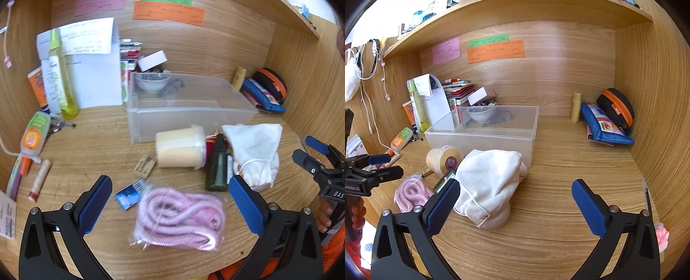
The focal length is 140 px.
How far off is pixel (198, 195) from whoever took this picture in m? Answer in a sentence. The camera is 0.181 meters from pixel (198, 195).
0.52 meters — is pixel (119, 63) closer than that to the camera? (Y/N) Y.
Is it pixel (138, 21) or pixel (150, 163) that's closer to the camera? Tell me briefly. Going with pixel (150, 163).
What's the camera's distance to pixel (164, 77) in m? Tell me briefly. 0.325 meters from the camera.
How far does pixel (172, 226) lie from the point of view of this shot in m? Tell me briefly. Roughly 0.141 meters from the viewpoint.
